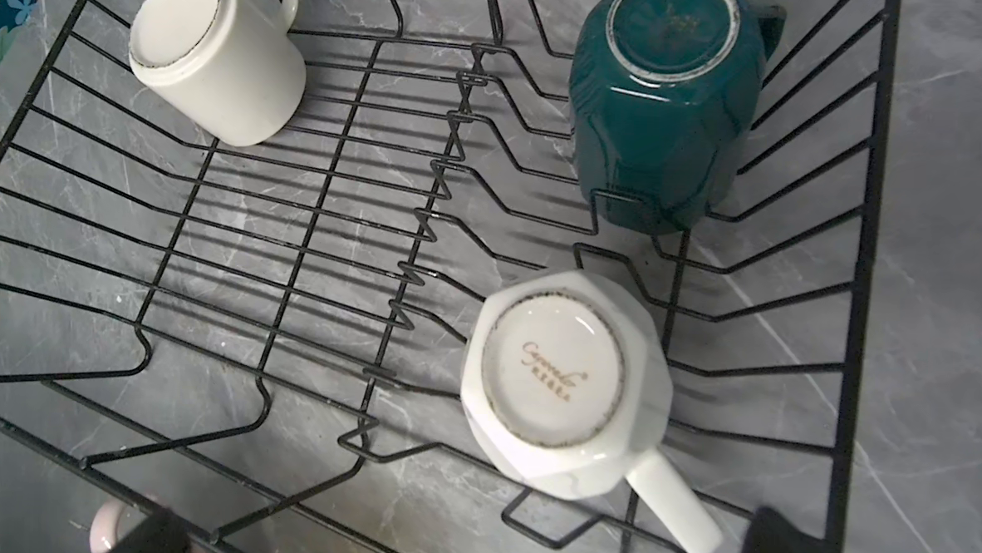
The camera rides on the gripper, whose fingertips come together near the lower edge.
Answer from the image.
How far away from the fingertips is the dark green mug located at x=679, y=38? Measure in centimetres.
17.7
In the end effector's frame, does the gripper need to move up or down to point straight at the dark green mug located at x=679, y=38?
up
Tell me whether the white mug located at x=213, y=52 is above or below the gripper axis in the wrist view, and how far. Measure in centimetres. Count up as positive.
+2.3
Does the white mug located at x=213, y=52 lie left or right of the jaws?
left
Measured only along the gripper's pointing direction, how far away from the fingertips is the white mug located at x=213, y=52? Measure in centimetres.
27.5
